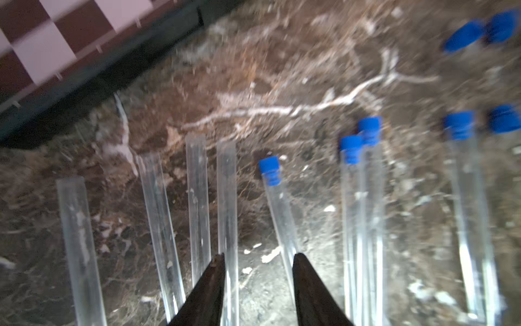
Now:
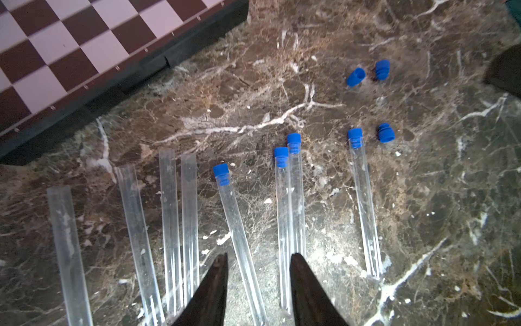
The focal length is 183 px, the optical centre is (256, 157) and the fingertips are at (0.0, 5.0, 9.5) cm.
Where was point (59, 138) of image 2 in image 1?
[70, 118]
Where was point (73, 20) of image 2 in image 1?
out of view
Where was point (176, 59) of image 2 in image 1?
[211, 15]
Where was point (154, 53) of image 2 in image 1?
[184, 4]
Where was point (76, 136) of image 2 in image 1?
[91, 115]
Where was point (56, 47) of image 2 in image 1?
out of view
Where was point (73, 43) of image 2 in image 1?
out of view
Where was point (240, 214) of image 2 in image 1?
[293, 224]
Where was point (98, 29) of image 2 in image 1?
out of view
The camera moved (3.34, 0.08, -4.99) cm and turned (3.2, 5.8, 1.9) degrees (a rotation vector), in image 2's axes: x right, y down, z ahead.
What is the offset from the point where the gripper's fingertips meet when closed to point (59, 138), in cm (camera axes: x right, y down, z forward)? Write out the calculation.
Same point in image 1: (70, 118)
Lens distortion: small
Without the rotation = (70, 118) rotated by (-3.2, -5.8, -1.9) degrees = (29, 132)
Shift in x = 29 - 59 = -30 px
Pixels from centre = 29 - 256 = -227 px
Depth = (focal length × move right - pixels from centre × move ahead) / shift = (183 × 3.34 - (-227) × (-4.99)) / (-30) = (611.22 - 1132.73) / (-30) = -521.51 / (-30) = 17.4 cm
Right of the camera = (x - centre x) × depth / focal length = (59 - 256) × 17.4 / 183 = -18.7 cm
Down from the camera = (y - centre y) × depth / focal length = (138 - 157) × 17.4 / 183 = -1.8 cm
From the fingertips = (right, down, depth) - fingertips = (-18.7, -1.8, 17.4) - (0.0, 5.0, 9.5) = (-18.7, -6.8, 7.9) cm
Between the fingers? no
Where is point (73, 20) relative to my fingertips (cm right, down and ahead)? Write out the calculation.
Same point in image 1: out of view, so can't triangulate
Depth ≈ 17.7 cm
Right of the camera ≈ -17.8 cm
Down from the camera ≈ -12.5 cm
From the fingertips = (right, down, depth) - fingertips = (-17.8, -12.5, 17.7) - (0.0, 5.0, 9.5) = (-17.8, -17.5, 8.2) cm
Between the fingers? no
